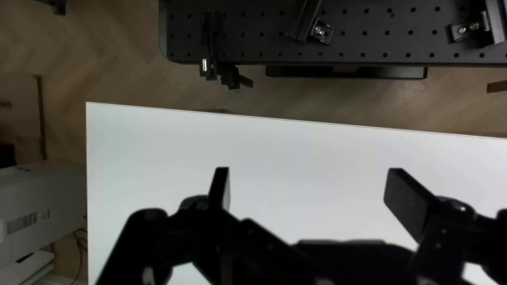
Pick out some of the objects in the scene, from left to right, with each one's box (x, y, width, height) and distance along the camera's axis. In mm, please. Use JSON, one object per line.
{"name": "white printer", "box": [0, 160, 86, 125], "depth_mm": 1307}
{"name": "cardboard box", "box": [0, 74, 43, 89], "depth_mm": 1556}
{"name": "black perforated metal board", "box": [159, 0, 348, 66], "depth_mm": 376}
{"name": "black clamp", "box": [199, 11, 54, 79], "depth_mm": 417}
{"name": "black metal bracket", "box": [199, 12, 20, 69], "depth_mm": 413}
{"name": "black clamp", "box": [286, 0, 49, 45], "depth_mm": 384}
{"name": "black metal bracket", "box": [449, 0, 58, 47], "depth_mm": 329}

